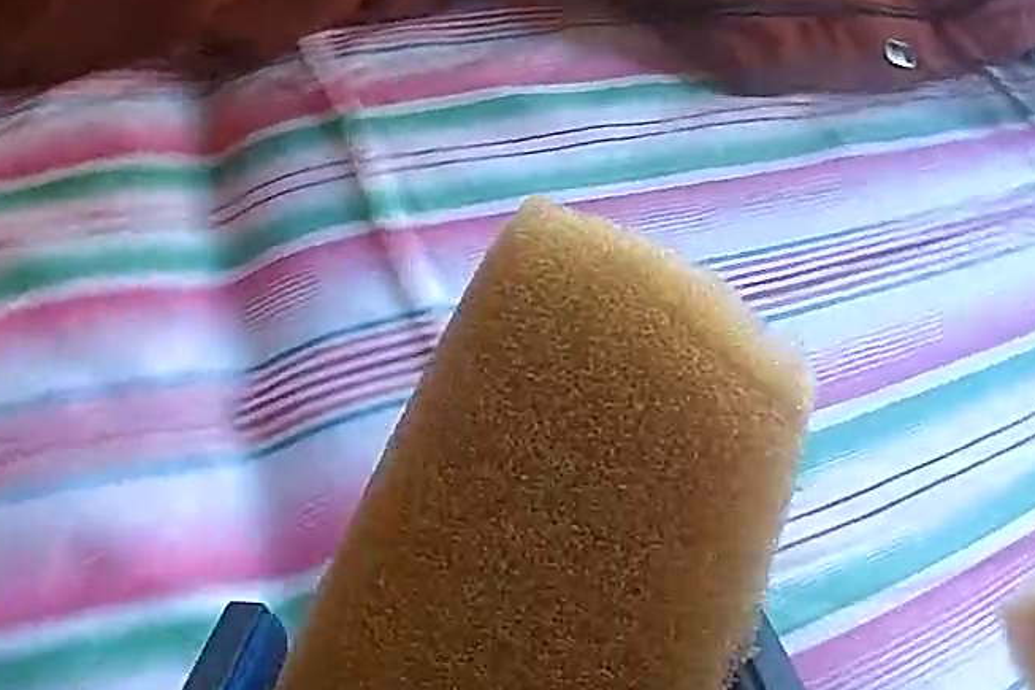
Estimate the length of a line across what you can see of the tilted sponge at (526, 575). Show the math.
True size ≈ 4.4 cm
Edges: (352, 515), (746, 652)
Size in pixels = √((746 − 352)² + (652 − 515)²) = 417 px
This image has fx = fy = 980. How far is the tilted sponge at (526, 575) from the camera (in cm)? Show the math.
Depth = focal length × true size / size in pixels = 980 × 4.4 / 417 = 10.3 cm
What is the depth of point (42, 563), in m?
0.234
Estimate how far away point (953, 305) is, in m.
0.346
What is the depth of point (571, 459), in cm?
10.2
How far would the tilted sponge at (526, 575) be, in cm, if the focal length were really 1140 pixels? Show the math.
Depth = focal length × true size / size in pixels = 1140 × 4.4 / 417 = 12.0 cm
